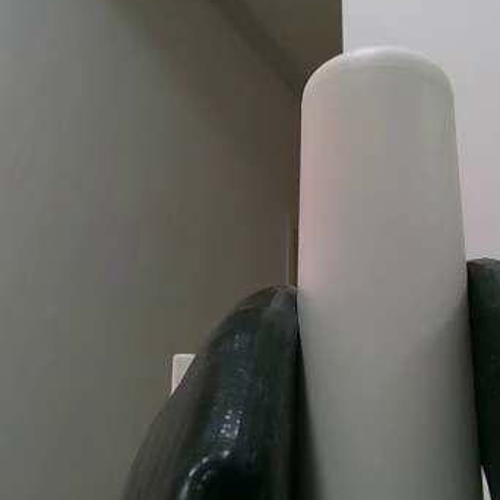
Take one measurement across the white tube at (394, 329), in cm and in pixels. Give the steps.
Actual size ≈ 2.3 cm
Opposite edges: (302, 335), (467, 326)
Size in the image = √((467 − 302)² + (335 − 326)²) = 165 px
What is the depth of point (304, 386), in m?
0.082
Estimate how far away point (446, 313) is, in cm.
8.2
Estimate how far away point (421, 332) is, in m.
0.080
